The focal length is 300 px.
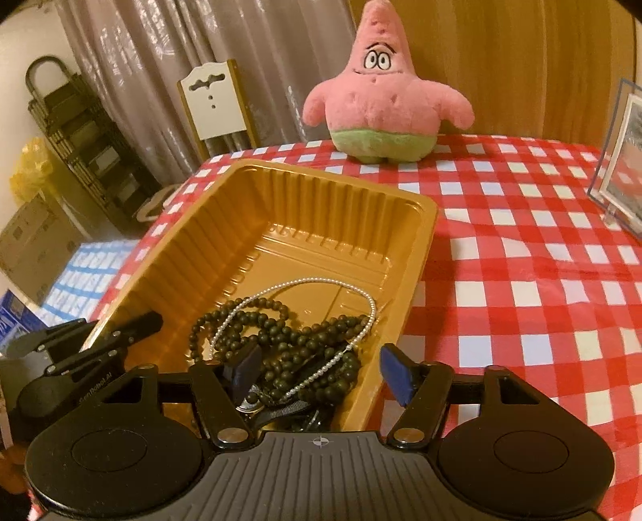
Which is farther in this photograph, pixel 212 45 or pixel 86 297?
pixel 212 45

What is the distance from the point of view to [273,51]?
1.05m

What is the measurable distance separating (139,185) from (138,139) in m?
0.39

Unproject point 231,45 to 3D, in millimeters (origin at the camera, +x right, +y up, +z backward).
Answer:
(-412, 1074, -1044)

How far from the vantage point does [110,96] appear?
4.318 ft

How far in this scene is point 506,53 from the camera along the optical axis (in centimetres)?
29.1

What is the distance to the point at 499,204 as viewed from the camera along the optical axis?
0.30m

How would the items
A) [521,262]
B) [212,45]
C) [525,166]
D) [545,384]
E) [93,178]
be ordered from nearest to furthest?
[545,384], [521,262], [525,166], [212,45], [93,178]

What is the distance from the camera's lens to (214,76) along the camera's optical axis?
1.11 meters

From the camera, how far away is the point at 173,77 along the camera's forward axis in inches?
46.37

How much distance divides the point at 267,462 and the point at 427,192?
1.171ft

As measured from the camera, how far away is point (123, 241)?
1.05m

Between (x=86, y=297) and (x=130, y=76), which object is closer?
(x=86, y=297)

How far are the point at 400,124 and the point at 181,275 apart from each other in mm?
304

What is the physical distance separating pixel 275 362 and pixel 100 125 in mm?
2236

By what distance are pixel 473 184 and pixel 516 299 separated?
17.8 centimetres

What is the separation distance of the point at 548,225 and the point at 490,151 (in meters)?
0.17

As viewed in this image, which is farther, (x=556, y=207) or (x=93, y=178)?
(x=93, y=178)

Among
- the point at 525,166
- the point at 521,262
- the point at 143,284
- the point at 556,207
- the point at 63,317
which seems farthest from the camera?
the point at 63,317

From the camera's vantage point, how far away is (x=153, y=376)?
0.08m

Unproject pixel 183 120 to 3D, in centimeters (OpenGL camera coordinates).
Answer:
(-75.9, 87.3, -138.9)

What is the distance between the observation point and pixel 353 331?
22.1 cm

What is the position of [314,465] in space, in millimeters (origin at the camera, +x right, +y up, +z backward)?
(-1, -35, -48)
